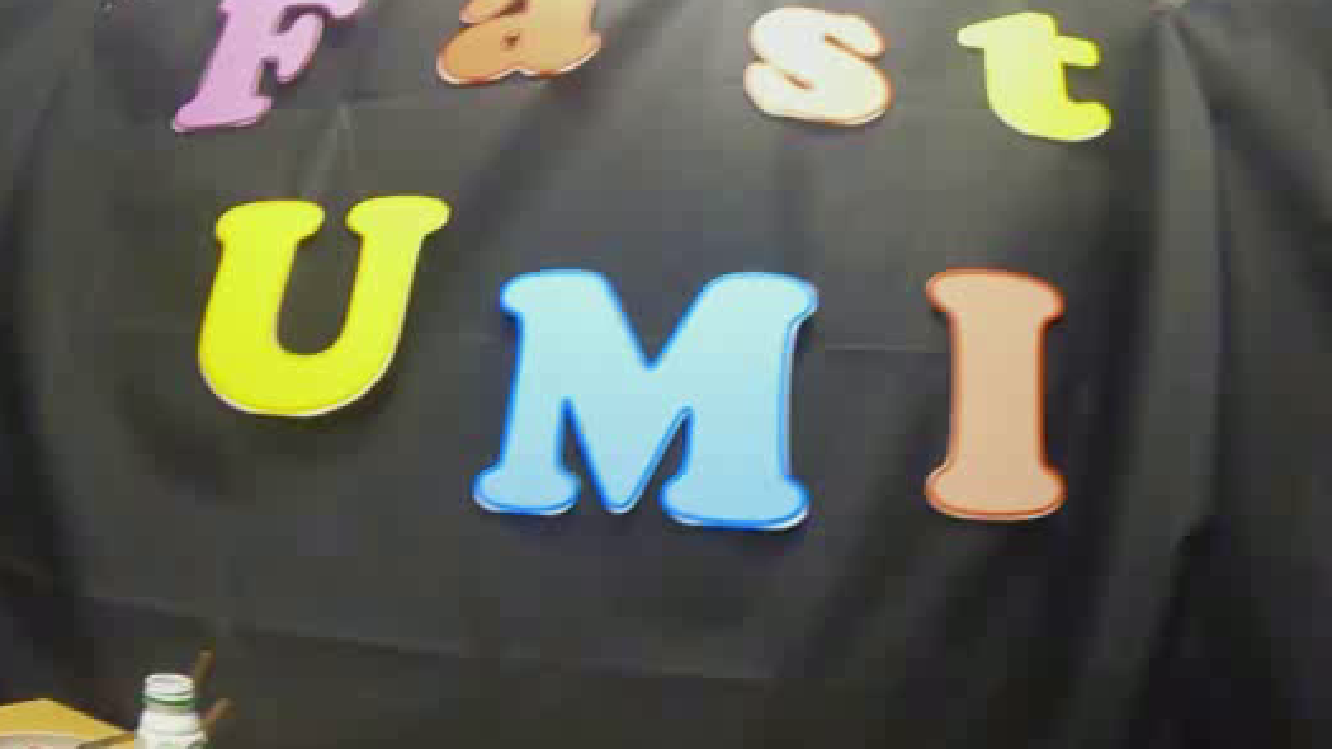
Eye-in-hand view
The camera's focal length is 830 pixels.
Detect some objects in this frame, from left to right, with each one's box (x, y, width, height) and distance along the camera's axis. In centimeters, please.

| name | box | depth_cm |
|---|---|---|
| colorful letter | [198, 196, 251, 220] | 88.9 |
| colorful letter | [474, 269, 343, 262] | 84.5 |
| colorful letter | [743, 8, 148, 119] | 88.0 |
| colorful letter | [926, 269, 140, 254] | 80.4 |
| colorful letter | [957, 13, 154, 129] | 85.1 |

